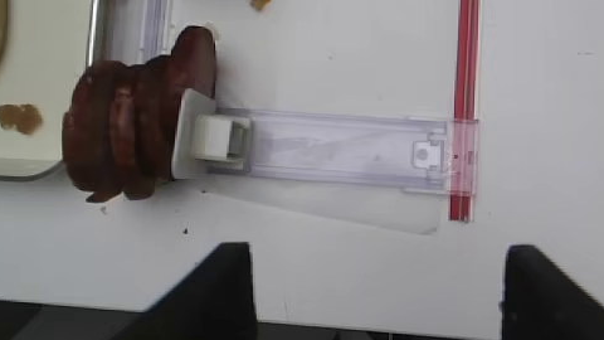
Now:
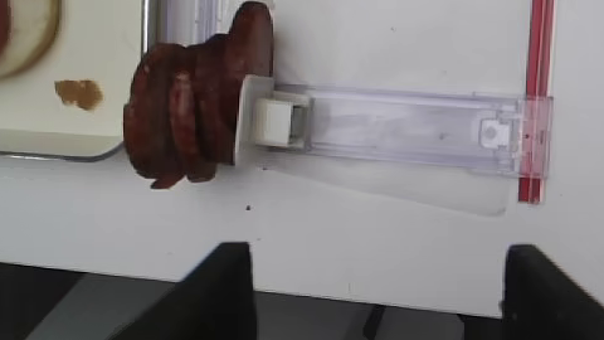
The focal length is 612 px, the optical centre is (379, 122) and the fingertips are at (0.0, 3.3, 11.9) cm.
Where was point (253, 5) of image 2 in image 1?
[197, 29]
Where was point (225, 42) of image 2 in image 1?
[168, 61]
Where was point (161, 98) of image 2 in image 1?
[102, 109]
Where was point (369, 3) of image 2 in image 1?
[309, 35]
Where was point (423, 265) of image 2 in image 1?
[359, 284]
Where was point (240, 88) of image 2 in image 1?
[181, 101]
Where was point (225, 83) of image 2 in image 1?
[166, 97]
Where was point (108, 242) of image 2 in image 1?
[40, 269]
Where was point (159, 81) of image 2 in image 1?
[100, 93]
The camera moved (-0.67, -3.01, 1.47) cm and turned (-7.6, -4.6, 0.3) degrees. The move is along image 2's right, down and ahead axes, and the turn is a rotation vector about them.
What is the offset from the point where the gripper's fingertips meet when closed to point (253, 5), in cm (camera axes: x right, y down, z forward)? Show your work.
In image 1: (197, 29)
Lens distortion: small
Corrected for the turn = (197, 29) rotated by (7.6, 4.6, -0.3) degrees = (244, -53)
Parallax in y = -53 − 5 = -58 px
Pixels from centre = -53 − 122 = -175 px
Depth = (focal length × move down − pixels from centre × move ahead) ÷ parallax = (612 × (-3.01) − (-175) × 1.47) ÷ (-58) = (-1842.12 − (-257.25)) ÷ (-58) = -1584.87 ÷ (-58) = 27.3 cm
Right of the camera = (x − centre x) × depth ÷ focal length = (253 − 379) × 27.3 ÷ 612 = -5.6 cm
Down from the camera = (y − centre y) × depth ÷ focal length = (5 − 122) × 27.3 ÷ 612 = -5.2 cm
From the fingertips = (right, down, depth) − fingertips = (-5.6, -5.2, 27.3) − (0.0, 3.3, 11.9) = (-5.6, -8.5, 15.4) cm
Would the fingertips close on that exact spot? no
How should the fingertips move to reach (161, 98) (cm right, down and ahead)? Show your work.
In image 1: (102, 109)
Lens distortion: small
Corrected for the turn = (102, 109) rotated by (7.6, 4.6, -0.3) degrees = (156, 30)
Parallax in y = 30 − 98 = -68 px
Pixels from centre = 30 − 122 = -92 px
Depth = (focal length × move down − pixels from centre × move ahead) ÷ parallax = (612 × (-3.01) − (-92) × 1.47) ÷ (-68) = (-1842.12 − (-135.24)) ÷ (-68) = -1706.88 ÷ (-68) = 25.1 cm
Right of the camera = (x − centre x) × depth ÷ focal length = (161 − 379) × 25.1 ÷ 612 = -8.9 cm
Down from the camera = (y − centre y) × depth ÷ focal length = (98 − 122) × 25.1 ÷ 612 = -1.0 cm
From the fingertips = (right, down, depth) − fingertips = (-8.9, -1.0, 25.1) − (0.0, 3.3, 11.9) = (-8.9, -4.3, 13.2) cm
Would the fingertips close on that exact spot? no
